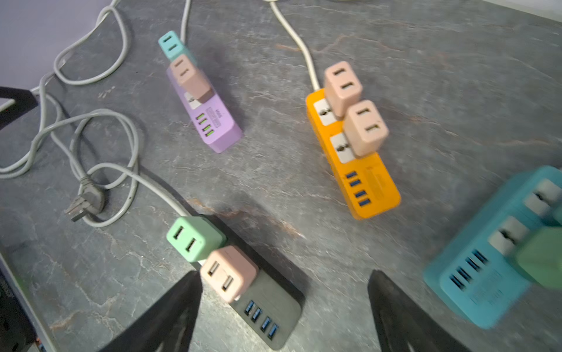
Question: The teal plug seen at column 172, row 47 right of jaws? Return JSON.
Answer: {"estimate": false}

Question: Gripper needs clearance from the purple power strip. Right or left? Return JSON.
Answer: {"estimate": "right"}

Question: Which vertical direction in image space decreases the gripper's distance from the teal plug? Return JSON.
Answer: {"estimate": "up"}

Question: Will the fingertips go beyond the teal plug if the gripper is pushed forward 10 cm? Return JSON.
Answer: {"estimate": false}

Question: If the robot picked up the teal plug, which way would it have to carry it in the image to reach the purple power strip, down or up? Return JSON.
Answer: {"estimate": "down"}

